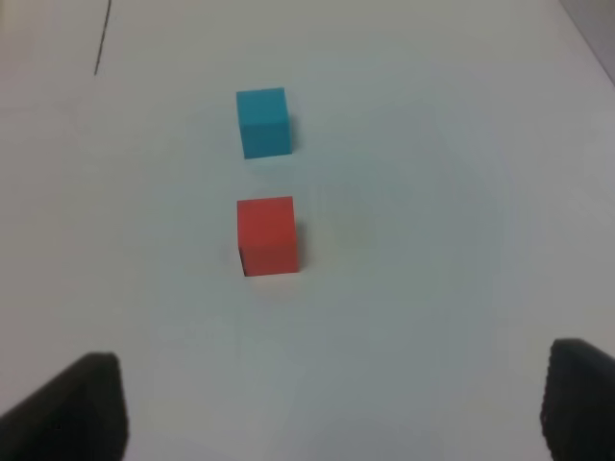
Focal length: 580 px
If the gripper moves 40cm in the direction it points, is it still short of the red cube at 266,235, or not?
(A) Yes
(B) No
-> B
If the gripper moves 20cm in the direction it points, is it still short of the cyan-blue cube at 263,121, or not?
(A) Yes
(B) No
-> A
Left or right: where is the red cube at 266,235 relative to the jaws?
(A) left
(B) right
-> A
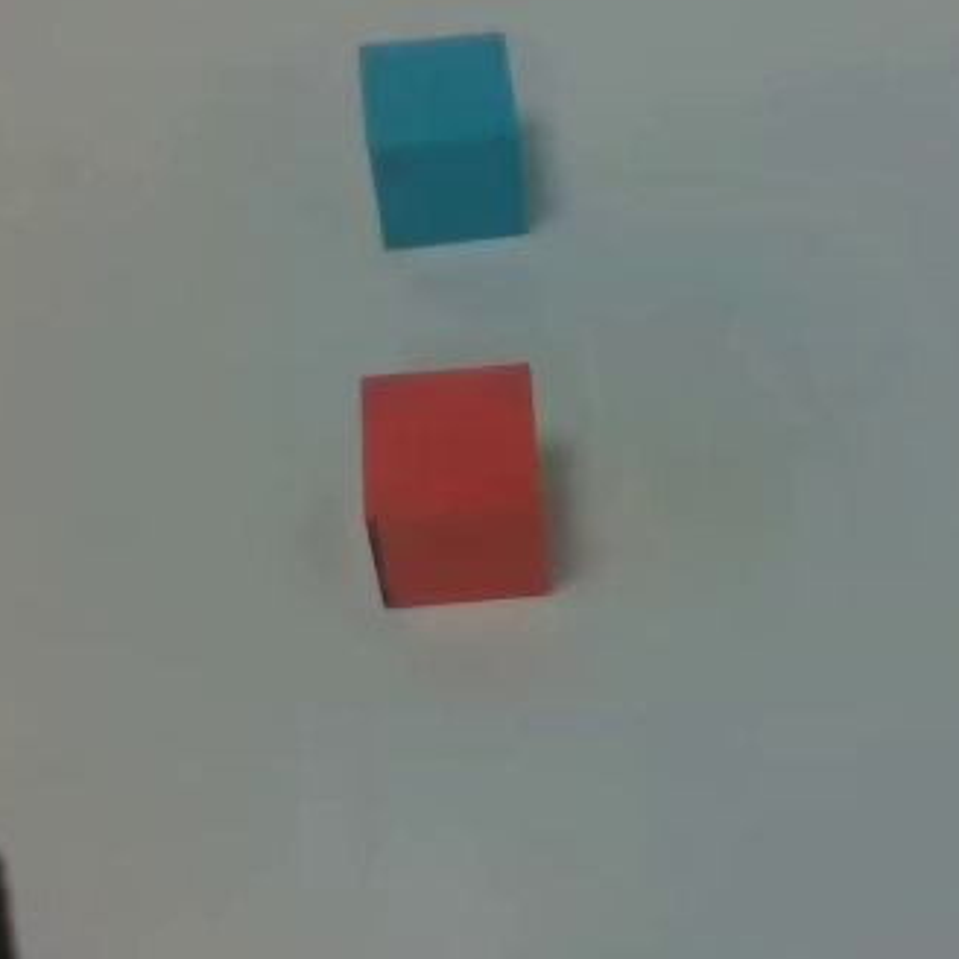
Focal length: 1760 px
If the gripper moves 20cm in the direction it points, is it still short of the cyan-blue cube at 445,135, or not?
(A) Yes
(B) No
-> A
Left or right: where is the cyan-blue cube at 445,135 relative to the jaws?
(A) left
(B) right
-> A
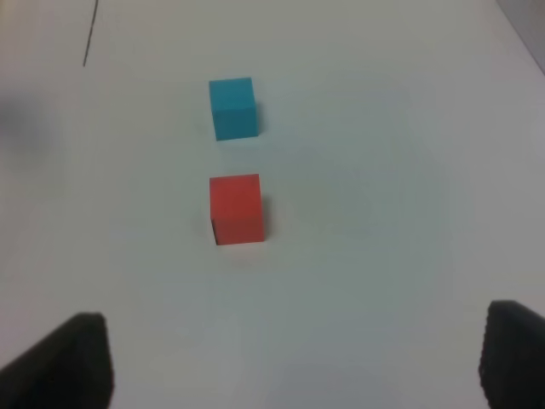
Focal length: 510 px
If the gripper moves 20cm in the direction it points, is it still short of the cyan-blue cube at 232,109, or not?
(A) No
(B) Yes
-> B
Left or right: where is the red cube at 236,209 relative to the jaws?
(A) right
(B) left
-> B
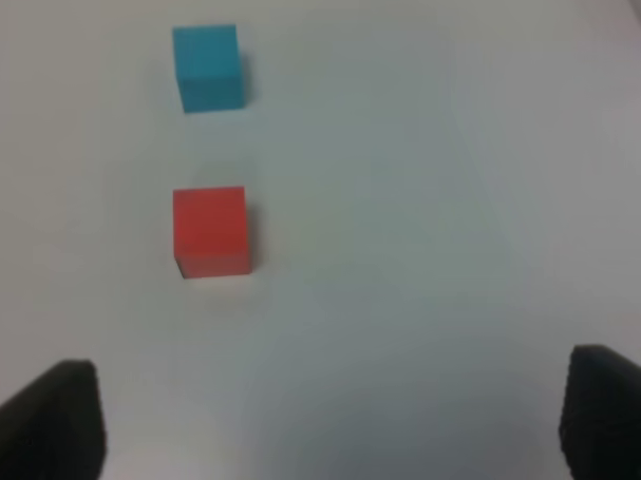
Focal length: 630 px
If the gripper moves 20cm in the direction it points, is it still short of the cyan block at 209,66, or not?
(A) Yes
(B) No
-> A
Left or right: where is the cyan block at 209,66 relative to the jaws?
(A) right
(B) left
-> B
